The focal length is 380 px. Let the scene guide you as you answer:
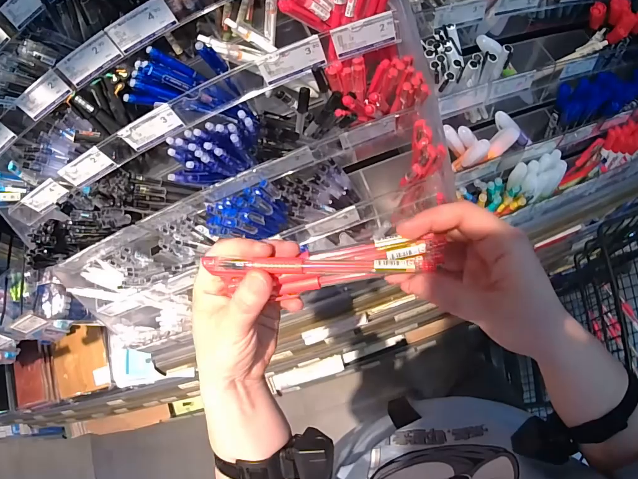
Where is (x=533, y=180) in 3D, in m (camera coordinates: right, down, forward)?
(0.291, -0.083, 0.457)

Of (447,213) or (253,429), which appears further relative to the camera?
(253,429)

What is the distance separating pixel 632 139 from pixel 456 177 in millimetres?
330

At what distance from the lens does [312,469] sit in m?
0.292

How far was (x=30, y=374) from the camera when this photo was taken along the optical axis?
2.908 feet

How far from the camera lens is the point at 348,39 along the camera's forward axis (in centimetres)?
34.2

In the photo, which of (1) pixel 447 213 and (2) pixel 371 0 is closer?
(1) pixel 447 213

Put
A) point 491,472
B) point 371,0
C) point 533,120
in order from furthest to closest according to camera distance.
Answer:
point 533,120 > point 371,0 > point 491,472

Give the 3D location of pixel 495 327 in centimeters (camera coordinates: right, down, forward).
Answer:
(10.6, 5.2, 20.9)

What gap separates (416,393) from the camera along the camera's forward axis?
1305 millimetres

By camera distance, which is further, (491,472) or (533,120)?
(533,120)

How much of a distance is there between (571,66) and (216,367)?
0.517m

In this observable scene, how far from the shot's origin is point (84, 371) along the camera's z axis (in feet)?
2.969

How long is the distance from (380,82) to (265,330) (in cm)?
26.5

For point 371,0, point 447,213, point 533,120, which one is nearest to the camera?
point 447,213

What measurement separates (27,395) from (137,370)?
491 mm

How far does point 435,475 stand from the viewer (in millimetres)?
301

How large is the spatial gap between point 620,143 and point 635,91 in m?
0.092

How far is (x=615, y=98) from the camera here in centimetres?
37.2

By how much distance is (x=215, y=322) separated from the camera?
25.5 centimetres

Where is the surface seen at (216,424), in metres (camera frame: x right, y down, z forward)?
(-0.087, 0.156, 0.289)

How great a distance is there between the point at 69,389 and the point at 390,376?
111.0cm

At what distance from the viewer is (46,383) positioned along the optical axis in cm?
87.6
